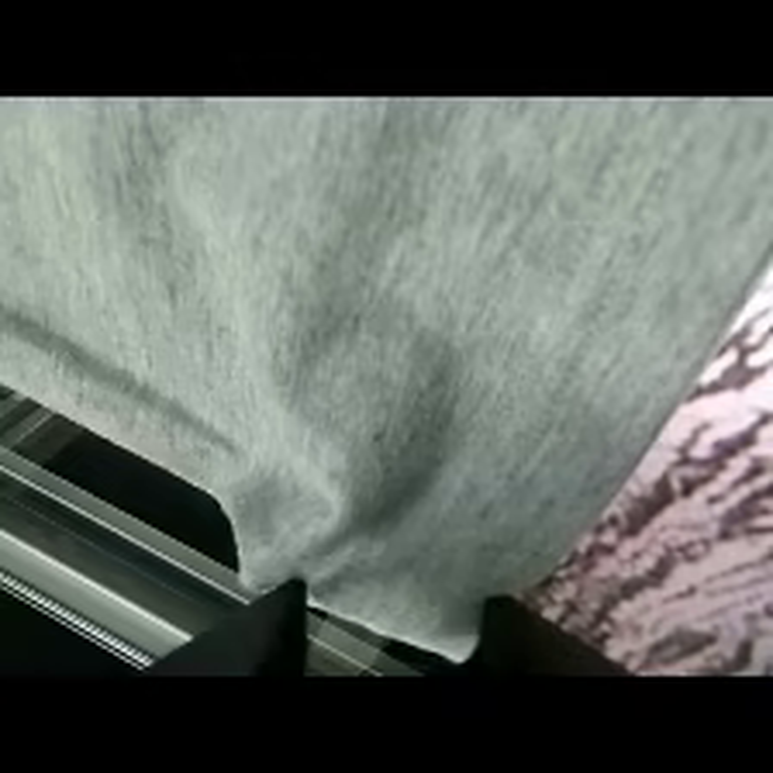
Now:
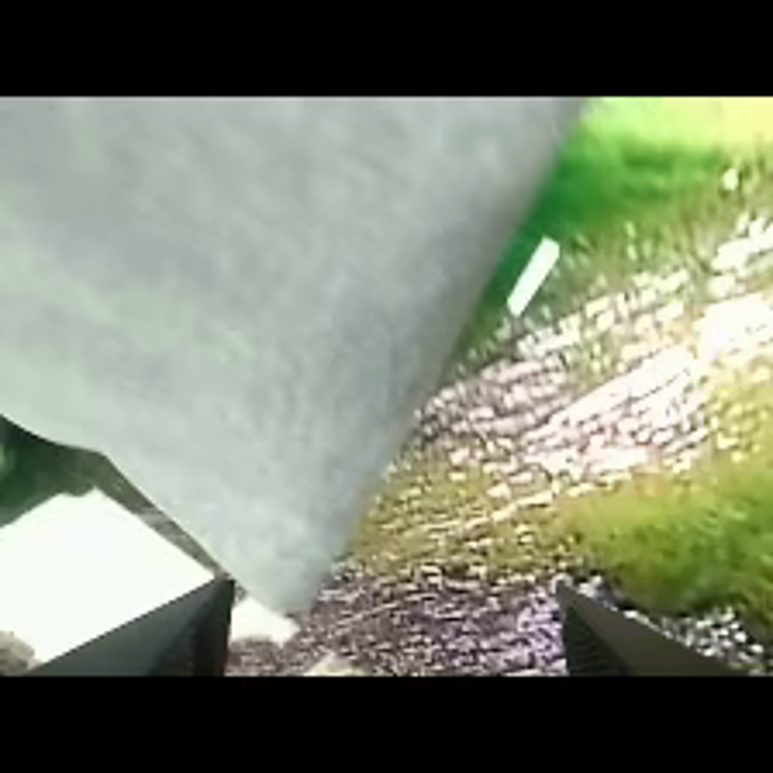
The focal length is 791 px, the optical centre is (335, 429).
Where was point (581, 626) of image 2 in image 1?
on the gripper
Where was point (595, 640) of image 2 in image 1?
on the gripper
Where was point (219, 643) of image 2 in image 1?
on the gripper
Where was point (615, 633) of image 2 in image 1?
on the gripper
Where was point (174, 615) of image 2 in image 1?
on the gripper
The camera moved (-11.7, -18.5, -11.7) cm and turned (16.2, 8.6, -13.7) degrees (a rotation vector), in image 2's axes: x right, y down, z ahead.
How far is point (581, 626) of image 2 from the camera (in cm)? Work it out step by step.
In image 1: it moves with the camera, so can't triangulate
Depth ≈ 14.4 cm
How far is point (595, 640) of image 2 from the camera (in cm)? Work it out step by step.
In image 1: it moves with the camera, so can't triangulate
Depth ≈ 13.6 cm
